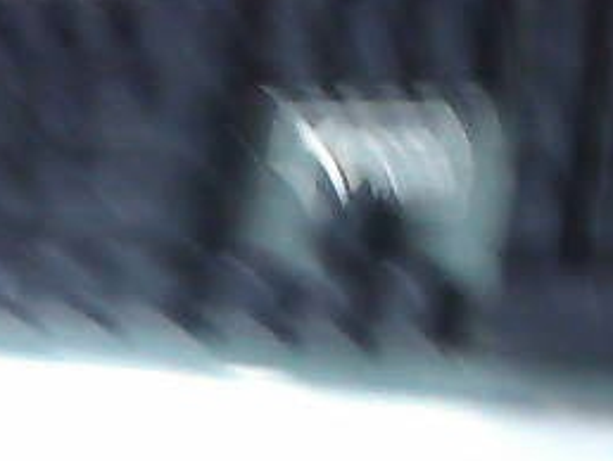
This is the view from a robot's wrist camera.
Give me the direct distance from point (395, 74) to point (153, 29). (Unit: cm) No need to be exact. Number only.
7
Give me the direct distance from point (312, 43) to point (62, 198). (Unit: cm) No need to be exact. Number only.
7
Give me the direct distance from point (578, 8) to point (369, 262). (Unit: cm) No need to be exact. Number only.
7
hey which is further back, point (62, 198) or point (369, 262)
point (62, 198)
